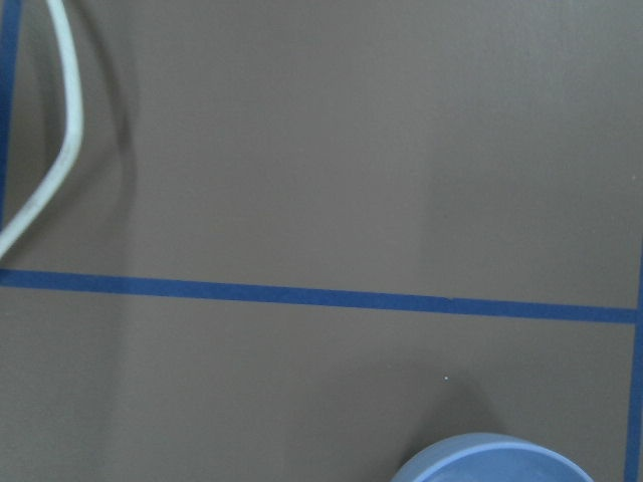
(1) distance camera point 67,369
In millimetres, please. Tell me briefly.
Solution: Point 67,369 appears at a camera distance of 255 mm.
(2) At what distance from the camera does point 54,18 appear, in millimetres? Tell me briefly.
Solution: Relative to the camera, point 54,18 sits at a depth of 252 mm.
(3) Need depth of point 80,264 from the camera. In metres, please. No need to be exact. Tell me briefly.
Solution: The estimated depth of point 80,264 from the camera is 0.25 m.
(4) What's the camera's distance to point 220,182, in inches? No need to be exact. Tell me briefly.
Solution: The camera is separated from point 220,182 by 10 in.
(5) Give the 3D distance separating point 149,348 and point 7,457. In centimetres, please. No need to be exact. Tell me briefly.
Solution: A string stretched from point 149,348 to point 7,457 would measure 9 cm.
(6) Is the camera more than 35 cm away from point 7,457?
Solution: no
